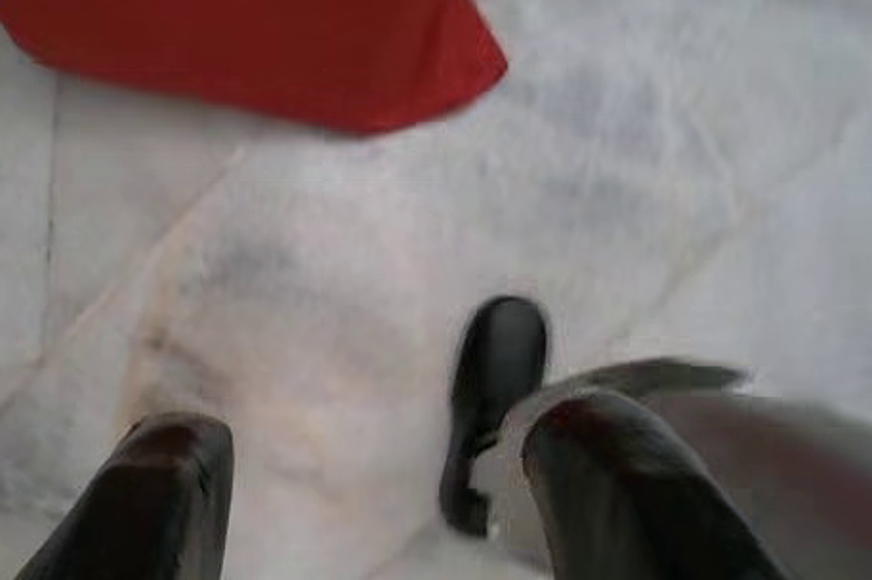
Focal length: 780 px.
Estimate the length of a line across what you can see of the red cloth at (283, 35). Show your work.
Physical size ≈ 33.5 cm
Edge pixels: (12, 35), (491, 35)
Size in pixels = 491 − 12 = 479 px
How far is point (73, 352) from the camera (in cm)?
62.2
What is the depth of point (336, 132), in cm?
59.1
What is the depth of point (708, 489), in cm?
7.7
